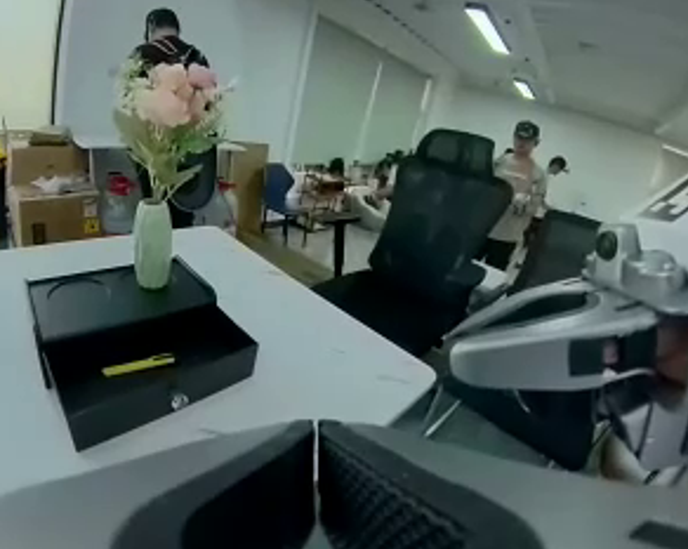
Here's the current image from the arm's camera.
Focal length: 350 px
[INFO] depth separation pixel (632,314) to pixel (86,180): 177.7 cm
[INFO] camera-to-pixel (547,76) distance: 425.6 cm
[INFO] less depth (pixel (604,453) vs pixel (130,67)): pixel (130,67)
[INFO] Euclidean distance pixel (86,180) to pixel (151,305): 213.7 cm
